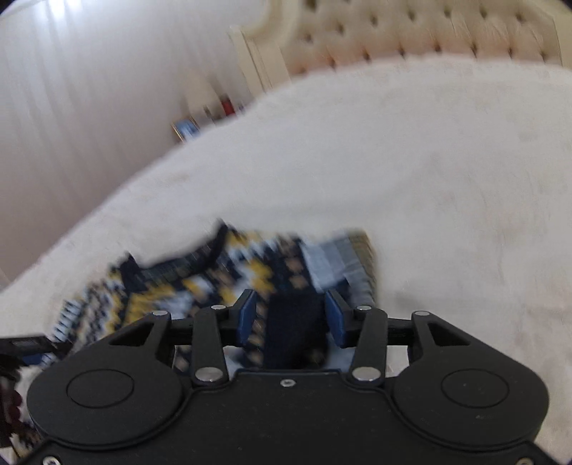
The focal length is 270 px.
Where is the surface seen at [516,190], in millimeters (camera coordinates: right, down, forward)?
(235, -51, 203)

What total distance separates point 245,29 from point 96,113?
2.850ft

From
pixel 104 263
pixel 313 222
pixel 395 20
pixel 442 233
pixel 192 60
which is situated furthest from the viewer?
pixel 192 60

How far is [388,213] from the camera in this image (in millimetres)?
257

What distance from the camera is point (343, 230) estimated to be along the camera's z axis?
258mm

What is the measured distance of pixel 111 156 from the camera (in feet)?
3.685

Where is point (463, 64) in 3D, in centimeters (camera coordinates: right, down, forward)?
(49.9, -50.8, 53.2)

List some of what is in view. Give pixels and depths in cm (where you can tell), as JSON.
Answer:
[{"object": "pale wall", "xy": [89, 107], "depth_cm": 96.3}, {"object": "dark navy cuff", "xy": [294, 328]}, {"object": "sweater", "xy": [228, 279], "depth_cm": 23.9}]

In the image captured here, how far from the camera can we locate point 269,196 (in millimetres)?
355

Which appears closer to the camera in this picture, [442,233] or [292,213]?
[442,233]

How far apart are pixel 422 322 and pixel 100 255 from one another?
0.491m

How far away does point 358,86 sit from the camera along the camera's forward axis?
0.647m

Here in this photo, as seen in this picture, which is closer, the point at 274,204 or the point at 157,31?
the point at 274,204

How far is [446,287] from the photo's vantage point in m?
0.170

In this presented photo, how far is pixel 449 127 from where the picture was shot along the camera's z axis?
368 mm

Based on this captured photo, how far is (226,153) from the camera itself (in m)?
0.581

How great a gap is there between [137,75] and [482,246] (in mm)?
1664

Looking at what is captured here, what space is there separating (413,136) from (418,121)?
7.2cm
